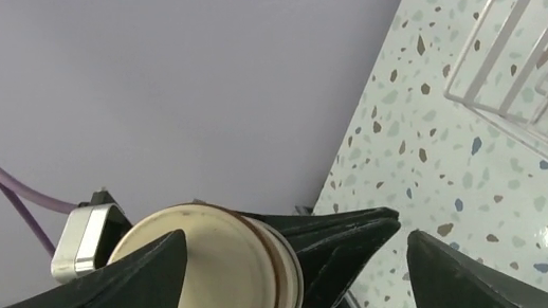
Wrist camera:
How much approach distance remains between the fingertips and the rack @ (x=540, y=69)? (in centimetres) Just the number.

29.1

need to line the fingers up with the rack @ (x=540, y=69), which way, left or right?

right

